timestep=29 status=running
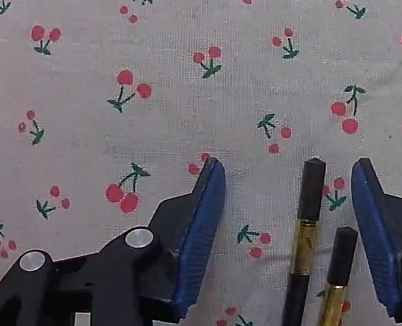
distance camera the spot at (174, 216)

10.0 cm

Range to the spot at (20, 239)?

13.1 cm

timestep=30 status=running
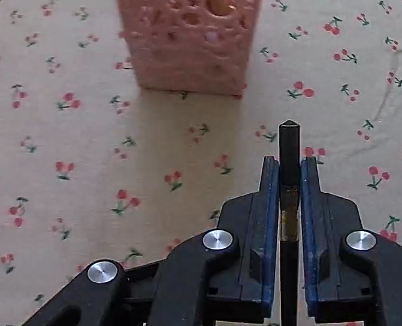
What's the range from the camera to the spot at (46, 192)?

20.8 cm

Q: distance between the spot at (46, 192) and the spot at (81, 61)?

9.0 cm

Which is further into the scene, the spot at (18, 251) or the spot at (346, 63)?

the spot at (346, 63)

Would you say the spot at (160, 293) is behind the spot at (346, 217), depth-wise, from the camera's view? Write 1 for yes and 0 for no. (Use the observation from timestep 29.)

0

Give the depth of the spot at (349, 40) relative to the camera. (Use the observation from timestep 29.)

12.6 cm

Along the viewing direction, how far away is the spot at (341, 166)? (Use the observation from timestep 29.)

12.6 cm

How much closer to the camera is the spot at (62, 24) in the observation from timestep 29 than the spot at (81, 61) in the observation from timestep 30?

10.5 cm

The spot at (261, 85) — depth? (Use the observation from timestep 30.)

22.9 cm

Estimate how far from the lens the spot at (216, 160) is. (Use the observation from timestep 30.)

21.4 cm

